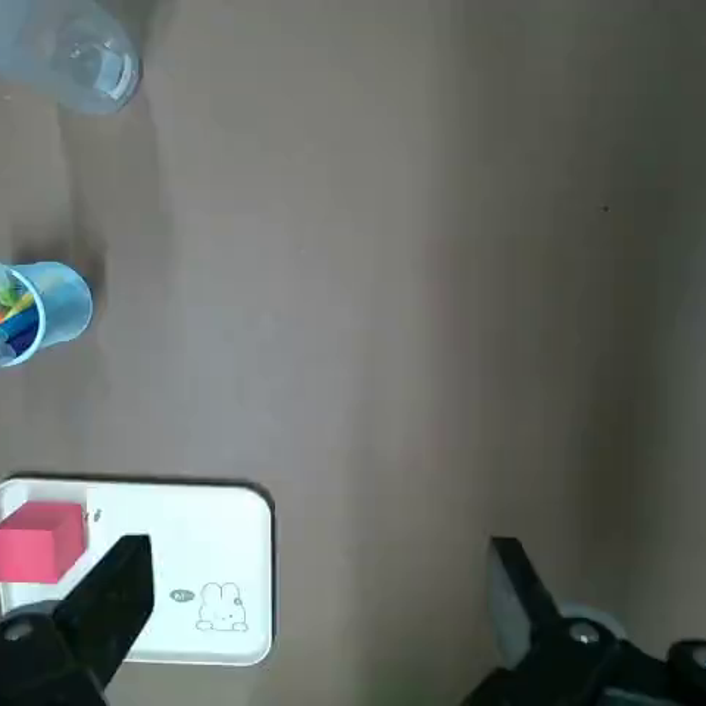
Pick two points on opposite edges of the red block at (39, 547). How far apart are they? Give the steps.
True span ≈ 8.3 cm
Edge pixels: (39, 502), (39, 583)
Apparent span = 583 - 502 = 81 px
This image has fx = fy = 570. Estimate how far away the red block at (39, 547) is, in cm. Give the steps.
Depth = focal length · true span / apparent span = 570 · 8.3 / 81 = 58.4 cm
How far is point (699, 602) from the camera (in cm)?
63.8
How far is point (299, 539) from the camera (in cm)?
62.7
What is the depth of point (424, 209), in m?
0.554
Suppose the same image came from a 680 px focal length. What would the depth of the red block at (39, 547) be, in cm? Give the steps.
Depth = focal length · true span / apparent span = 680 · 8.3 / 81 = 69.7 cm
